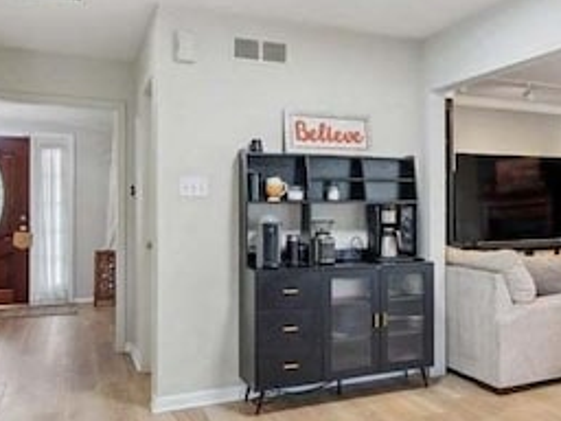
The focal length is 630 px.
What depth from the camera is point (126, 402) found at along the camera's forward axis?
14.4 feet

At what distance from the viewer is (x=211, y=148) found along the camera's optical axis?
4242mm

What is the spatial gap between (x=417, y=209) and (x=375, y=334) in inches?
39.3

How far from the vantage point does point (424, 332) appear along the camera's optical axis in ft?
14.1

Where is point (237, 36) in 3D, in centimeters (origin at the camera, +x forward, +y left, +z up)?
(425, 24, 114)

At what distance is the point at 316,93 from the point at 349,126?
324 mm

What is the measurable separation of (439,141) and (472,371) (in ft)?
5.59

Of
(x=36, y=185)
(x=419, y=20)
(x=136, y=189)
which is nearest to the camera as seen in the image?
(x=419, y=20)

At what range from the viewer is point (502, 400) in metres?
3.91

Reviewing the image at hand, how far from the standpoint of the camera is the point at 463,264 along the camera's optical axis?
4.47 meters

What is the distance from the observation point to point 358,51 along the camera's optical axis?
452 cm

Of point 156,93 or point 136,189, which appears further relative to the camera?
point 136,189

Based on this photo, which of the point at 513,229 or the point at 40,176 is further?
the point at 40,176

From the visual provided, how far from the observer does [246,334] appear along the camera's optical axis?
4.14 meters

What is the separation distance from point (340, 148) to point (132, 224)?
7.38 ft

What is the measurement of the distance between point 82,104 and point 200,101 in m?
1.84

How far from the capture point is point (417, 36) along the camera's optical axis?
455 centimetres

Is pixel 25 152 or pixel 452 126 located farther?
pixel 25 152

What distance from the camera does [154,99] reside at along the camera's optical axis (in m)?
4.24

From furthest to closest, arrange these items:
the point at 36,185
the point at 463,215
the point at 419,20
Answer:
the point at 36,185
the point at 463,215
the point at 419,20

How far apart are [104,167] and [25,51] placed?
414cm

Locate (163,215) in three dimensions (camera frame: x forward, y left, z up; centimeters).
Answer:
(416, 68, -3)

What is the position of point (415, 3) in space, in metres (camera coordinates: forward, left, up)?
(3.79, -0.84, 1.28)
